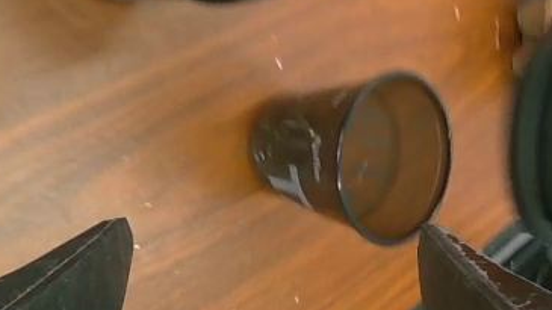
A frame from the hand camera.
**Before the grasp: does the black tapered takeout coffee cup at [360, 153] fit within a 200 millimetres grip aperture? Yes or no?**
yes

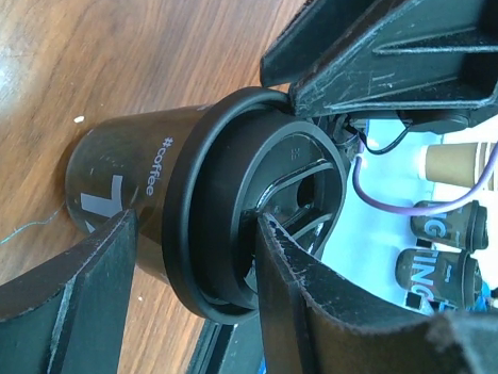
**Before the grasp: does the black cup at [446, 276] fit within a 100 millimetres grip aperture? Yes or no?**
yes

